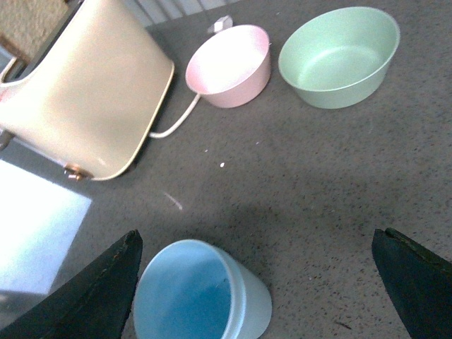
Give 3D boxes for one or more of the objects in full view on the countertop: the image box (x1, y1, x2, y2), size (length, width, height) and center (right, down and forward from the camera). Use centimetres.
1. green cup: [278, 7, 400, 109]; [11.6, 11.3, 4.5]; [12.0, -11.8, 30.8] cm

